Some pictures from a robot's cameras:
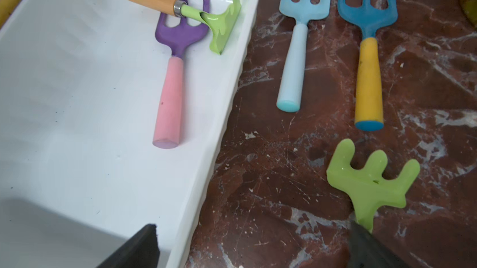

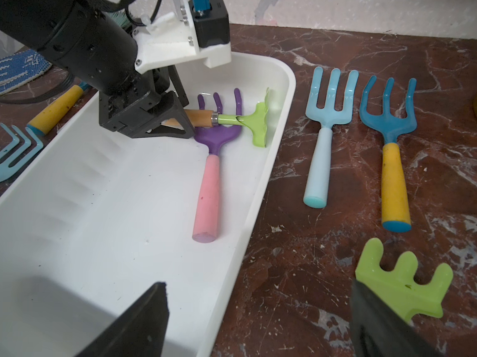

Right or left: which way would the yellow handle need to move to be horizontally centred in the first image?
Left
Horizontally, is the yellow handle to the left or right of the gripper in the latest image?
Right
